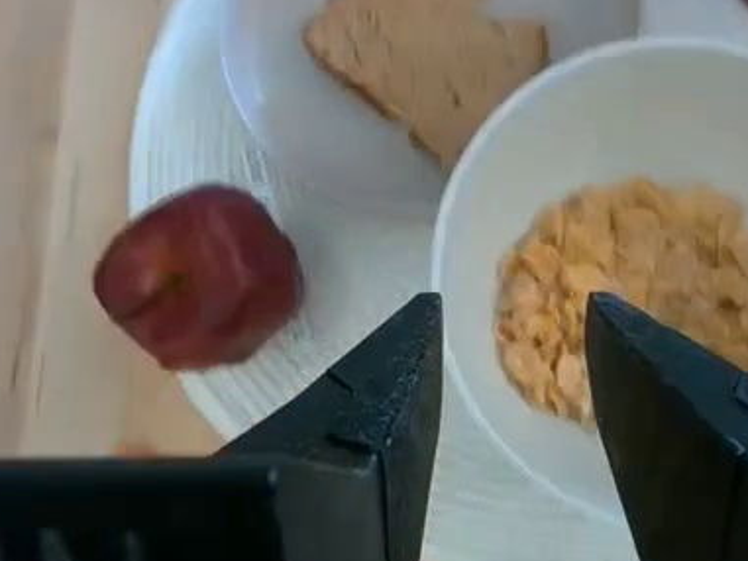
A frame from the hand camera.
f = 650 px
**Does moving the toast slice at (423,36) a short way to the right in the image take it farther from the dark-red fruit at (197,277)?**
yes

**A robot computes the horizontal offset from the toast slice at (423,36) to the dark-red fruit at (197,277) in image pixels, with x increasing rightward. Is that offset negative or positive?**
negative

**If y grows downward from the top of the photo, does the toast slice at (423,36) have a bigger y than the dark-red fruit at (197,277)?**
no

